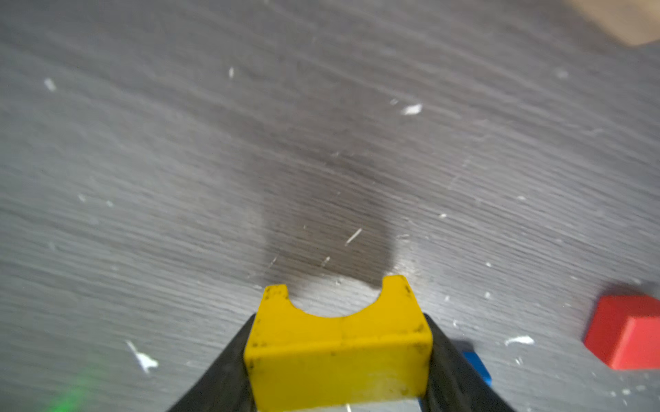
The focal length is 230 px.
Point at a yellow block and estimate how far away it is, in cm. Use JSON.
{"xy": [317, 361], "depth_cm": 6.6}
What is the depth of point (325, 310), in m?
0.116
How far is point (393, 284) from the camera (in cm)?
8.9
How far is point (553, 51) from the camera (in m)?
0.090
